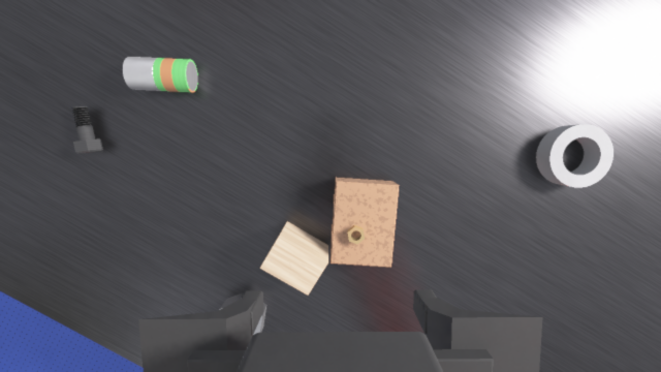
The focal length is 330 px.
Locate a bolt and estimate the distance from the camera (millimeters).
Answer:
(85, 132), 283 millimeters

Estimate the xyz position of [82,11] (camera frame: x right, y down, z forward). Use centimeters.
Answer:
(-21.1, -14.8, 28.3)

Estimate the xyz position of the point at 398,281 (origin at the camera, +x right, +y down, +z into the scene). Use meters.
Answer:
(0.064, 0.090, 0.315)

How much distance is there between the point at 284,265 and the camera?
26.6 centimetres

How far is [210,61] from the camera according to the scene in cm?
28.9

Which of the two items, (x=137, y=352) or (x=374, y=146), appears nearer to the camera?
(x=374, y=146)

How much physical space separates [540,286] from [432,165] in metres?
0.156

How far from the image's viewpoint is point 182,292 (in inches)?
12.46

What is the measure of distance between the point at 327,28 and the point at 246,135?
11.6 cm

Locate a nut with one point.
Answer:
[357,239]

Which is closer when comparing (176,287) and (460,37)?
(460,37)

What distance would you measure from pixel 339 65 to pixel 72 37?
230mm

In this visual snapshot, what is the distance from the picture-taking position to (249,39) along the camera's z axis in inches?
11.27

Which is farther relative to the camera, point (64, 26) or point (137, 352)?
point (137, 352)

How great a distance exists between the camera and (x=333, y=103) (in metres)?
0.293

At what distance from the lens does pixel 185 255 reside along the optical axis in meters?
0.312

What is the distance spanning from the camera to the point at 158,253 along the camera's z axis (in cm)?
31.1

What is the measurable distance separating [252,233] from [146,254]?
10.2cm

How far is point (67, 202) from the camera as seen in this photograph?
0.305 metres

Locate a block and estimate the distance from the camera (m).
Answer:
[296,258], 0.265 m

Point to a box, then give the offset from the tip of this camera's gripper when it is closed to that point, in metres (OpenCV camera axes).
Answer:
(368, 215), offset (0.027, -0.032, 0.111)

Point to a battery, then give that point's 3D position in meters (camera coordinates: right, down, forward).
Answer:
[160,74], at (-0.135, -0.088, 0.265)
